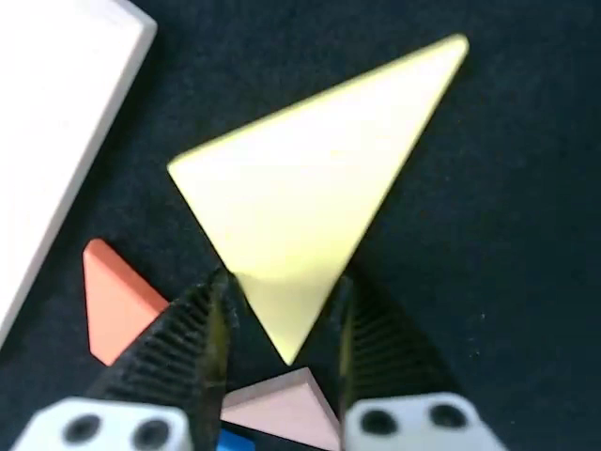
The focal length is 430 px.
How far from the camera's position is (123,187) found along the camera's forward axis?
107mm

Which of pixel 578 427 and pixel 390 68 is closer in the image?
pixel 390 68

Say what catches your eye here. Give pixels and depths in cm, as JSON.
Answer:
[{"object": "yellow triangle", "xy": [310, 179], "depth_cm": 9.9}]

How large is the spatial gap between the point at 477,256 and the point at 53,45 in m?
0.114

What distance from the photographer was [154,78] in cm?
9.6

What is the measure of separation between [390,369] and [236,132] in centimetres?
6.2

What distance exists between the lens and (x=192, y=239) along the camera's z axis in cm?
11.3

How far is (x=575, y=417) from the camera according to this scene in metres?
0.145

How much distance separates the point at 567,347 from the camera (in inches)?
5.15

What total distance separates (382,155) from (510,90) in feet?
0.107

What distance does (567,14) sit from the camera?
0.090 metres

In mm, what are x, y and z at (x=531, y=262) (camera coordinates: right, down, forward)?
(64, 12, 117)

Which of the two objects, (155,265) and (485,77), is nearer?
(485,77)

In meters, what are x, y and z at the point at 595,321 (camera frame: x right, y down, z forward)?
(0.089, 0.030, 0.126)

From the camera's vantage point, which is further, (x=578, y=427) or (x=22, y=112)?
(x=578, y=427)

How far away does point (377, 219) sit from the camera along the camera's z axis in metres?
0.111

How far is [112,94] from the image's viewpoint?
0.092m
